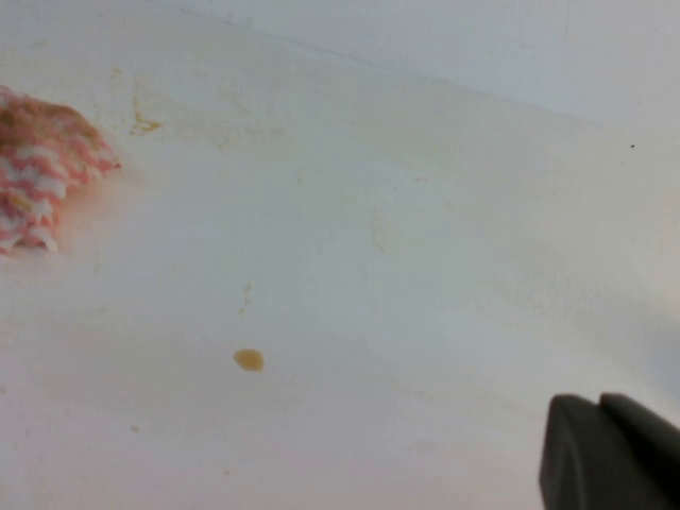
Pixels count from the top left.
what is distance of the surface at (612, 486) to the camera
Report lengths in cm. Digits only.
Answer:
8.4
What's the z-distance of the cloth at (43, 171) from the camera, in cm? Digits only.
Answer:
32.2
the depth at the table at (425, 267), in cm? Digits only.
Answer:
36.8
